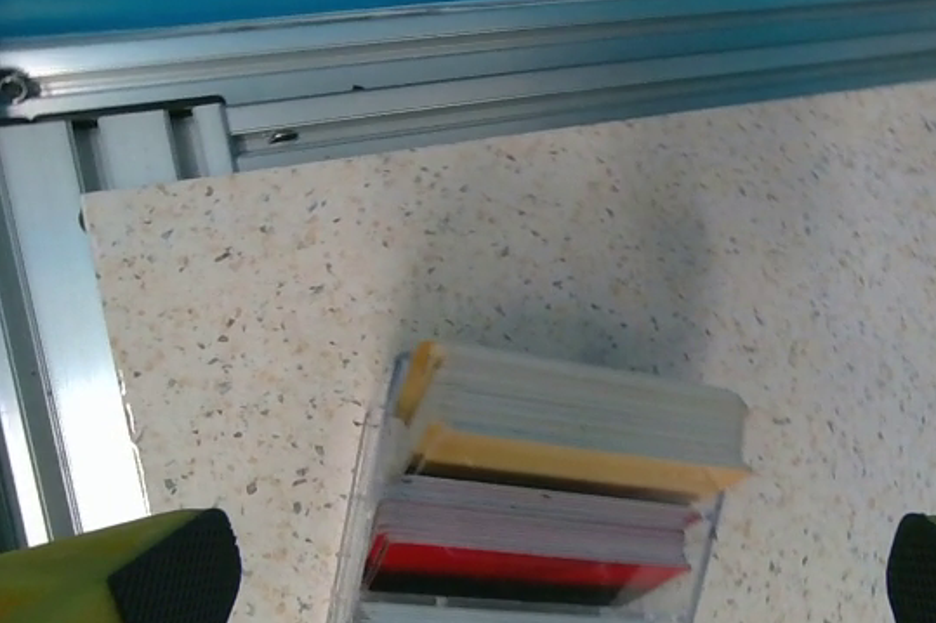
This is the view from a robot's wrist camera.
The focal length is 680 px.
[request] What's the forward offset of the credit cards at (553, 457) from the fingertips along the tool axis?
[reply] Approximately 66 mm
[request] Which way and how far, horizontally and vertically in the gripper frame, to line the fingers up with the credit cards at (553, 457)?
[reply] Left 2 mm, down 39 mm
